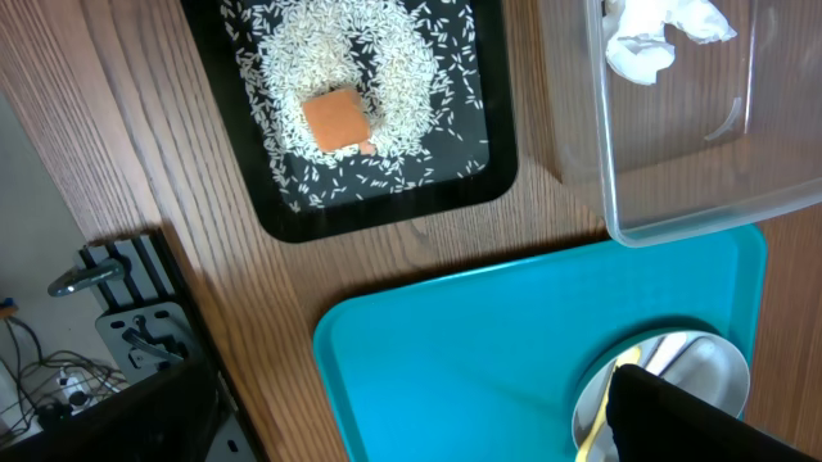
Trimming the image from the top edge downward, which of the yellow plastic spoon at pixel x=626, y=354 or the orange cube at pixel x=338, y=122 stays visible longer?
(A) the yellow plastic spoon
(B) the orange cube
A
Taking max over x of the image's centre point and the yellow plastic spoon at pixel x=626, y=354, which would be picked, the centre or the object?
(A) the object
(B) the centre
A
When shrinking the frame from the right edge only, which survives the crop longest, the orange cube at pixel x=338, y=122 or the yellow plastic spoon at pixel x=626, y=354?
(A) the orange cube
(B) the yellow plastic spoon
A
